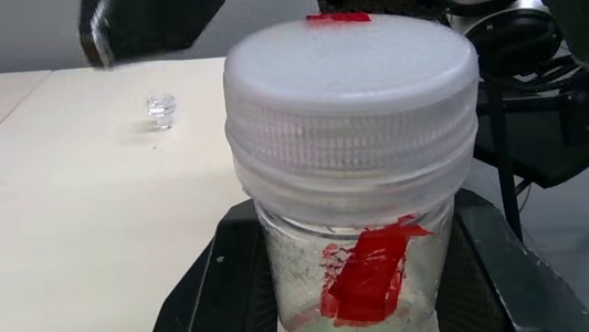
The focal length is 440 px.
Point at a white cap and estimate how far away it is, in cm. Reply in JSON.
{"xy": [353, 115], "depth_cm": 5.2}
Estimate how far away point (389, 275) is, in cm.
6.5
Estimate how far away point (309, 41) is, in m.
0.066
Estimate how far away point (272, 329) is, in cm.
6.9
